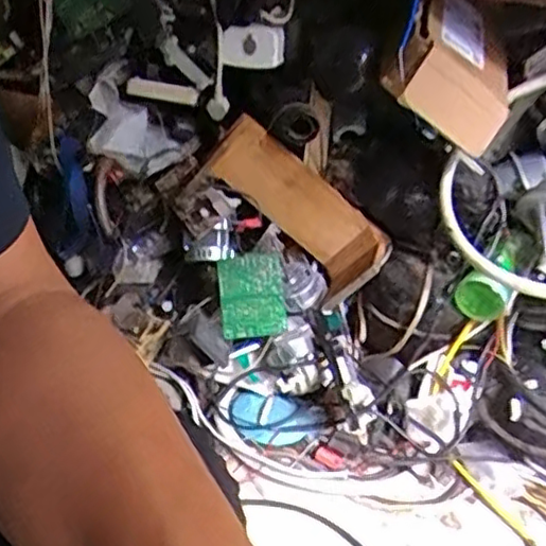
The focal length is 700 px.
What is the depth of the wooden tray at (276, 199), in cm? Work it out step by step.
Endpoints: (214, 150), (373, 276)
Actual size ≈ 31.1 cm
Apparent size = √((373 - 214)² + (276 - 150)²) = 203 px
Depth = focal length × actual size / apparent size = 700 × 31.1 / 203 = 107.2 cm
